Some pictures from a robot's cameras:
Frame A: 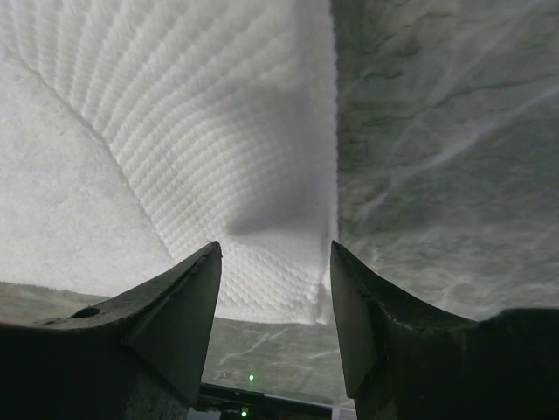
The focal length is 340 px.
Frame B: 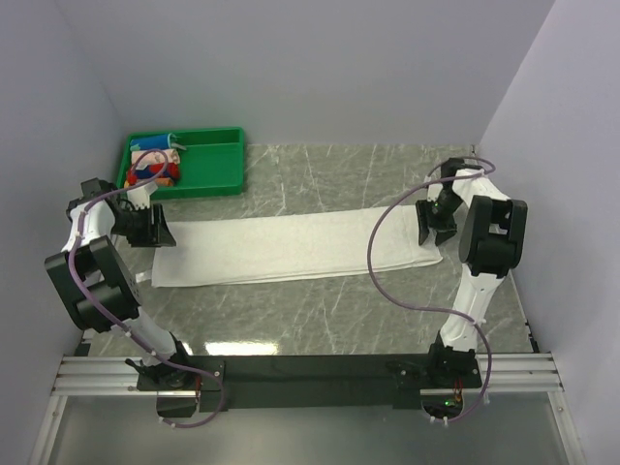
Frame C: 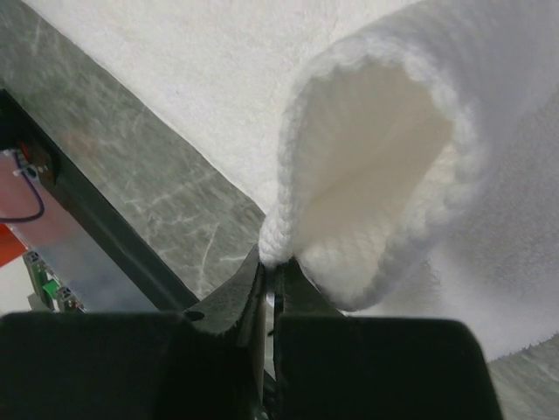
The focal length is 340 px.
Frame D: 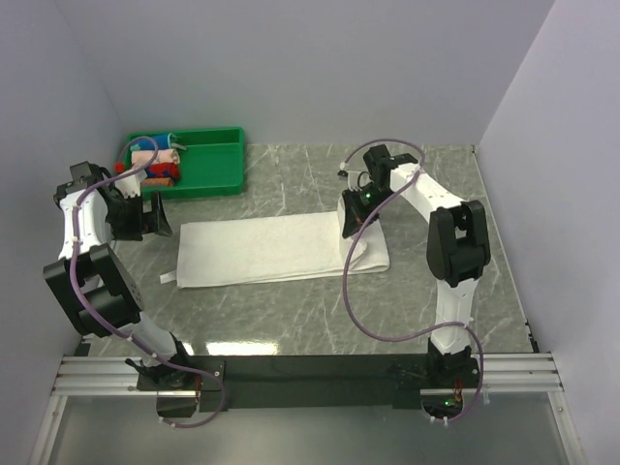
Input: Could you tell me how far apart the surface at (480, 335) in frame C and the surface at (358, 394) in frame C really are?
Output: Around 21.1cm.
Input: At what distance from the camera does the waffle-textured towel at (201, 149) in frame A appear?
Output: 13.0cm or so.
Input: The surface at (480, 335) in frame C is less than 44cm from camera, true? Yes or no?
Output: yes
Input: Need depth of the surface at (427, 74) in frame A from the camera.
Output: 9.9cm or so.
